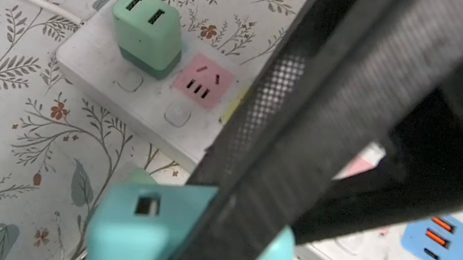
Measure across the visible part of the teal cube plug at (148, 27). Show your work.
Physical size ≈ 4.7 cm
Edge pixels: (128, 60), (165, 2)
Size in pixels = sqrt((165 - 128)^2 + (60 - 2)^2) = 69 px
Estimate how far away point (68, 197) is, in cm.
25.5
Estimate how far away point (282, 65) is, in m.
0.093
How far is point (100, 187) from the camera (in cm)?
25.9
